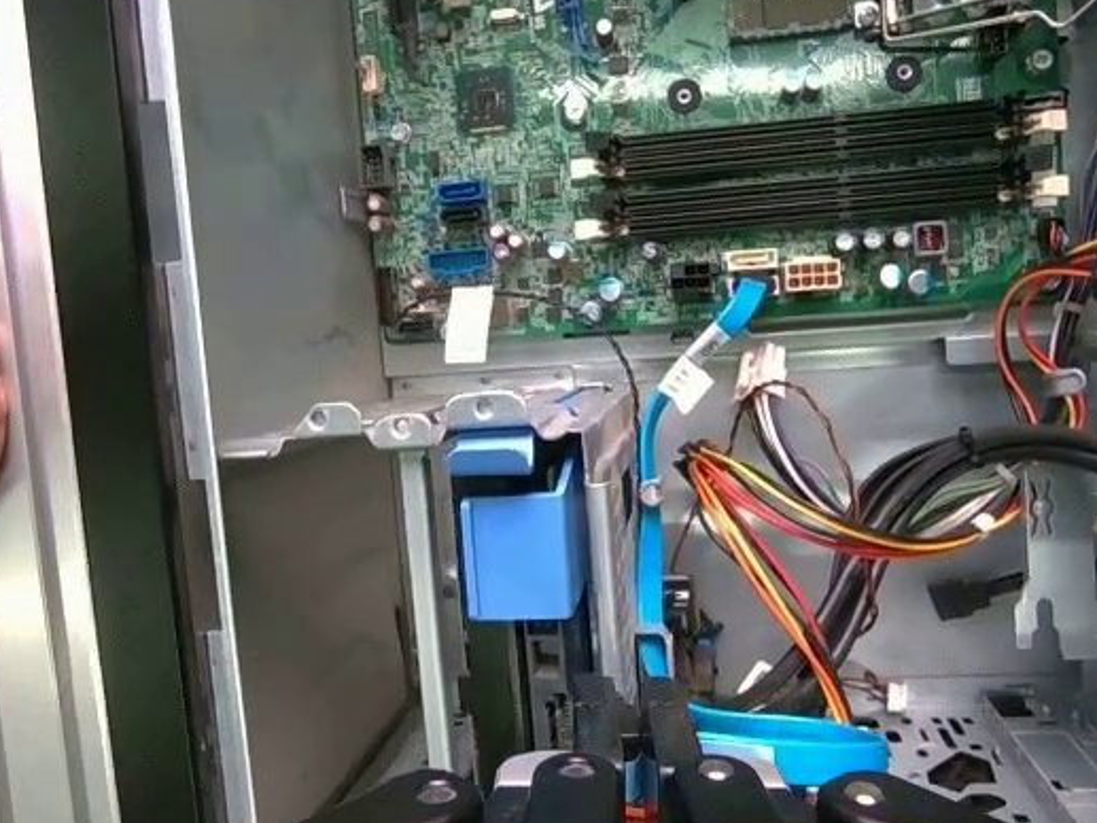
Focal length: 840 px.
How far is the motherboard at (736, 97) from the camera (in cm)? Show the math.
Actual size ≈ 24.1 cm
Edges: (360, 103), (1058, 92)
Apparent size = √((1058 - 360)² + (103 - 92)²) = 698 px
Distance from the camera = focal length · actual size / apparent size = 840 · 24.1 / 698 = 29.0 cm
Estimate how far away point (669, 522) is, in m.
0.319
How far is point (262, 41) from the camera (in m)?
0.252
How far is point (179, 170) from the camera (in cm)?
16.7
